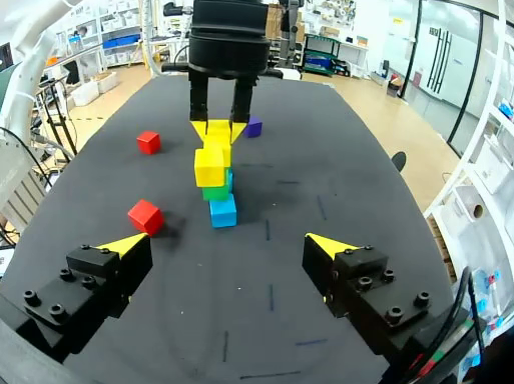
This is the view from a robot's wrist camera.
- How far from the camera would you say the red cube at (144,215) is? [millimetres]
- Around 229 millimetres
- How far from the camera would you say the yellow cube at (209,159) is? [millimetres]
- Around 218 millimetres
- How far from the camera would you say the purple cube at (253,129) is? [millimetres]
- Around 406 millimetres
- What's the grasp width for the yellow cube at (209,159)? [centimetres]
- Around 2.9 centimetres
